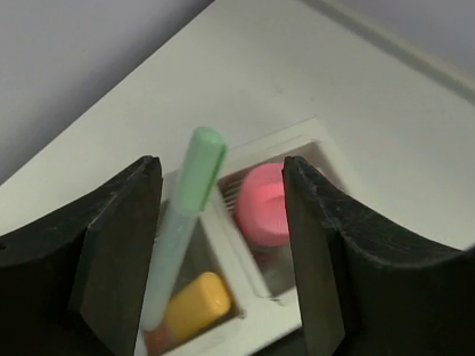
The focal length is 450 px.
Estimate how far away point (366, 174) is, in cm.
43.5
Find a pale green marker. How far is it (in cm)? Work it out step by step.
Pixel: (197, 174)
Edge pixels: (144, 329), (213, 130)
Apparent span = √((213 − 144)² + (329 − 130)²) = 211 px
Real span ≈ 11.5 cm
Distance = focal length × real span / apparent span = 450 × 11.5 / 211 = 24.5 cm
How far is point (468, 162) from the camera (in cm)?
46.1
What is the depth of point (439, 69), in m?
0.547
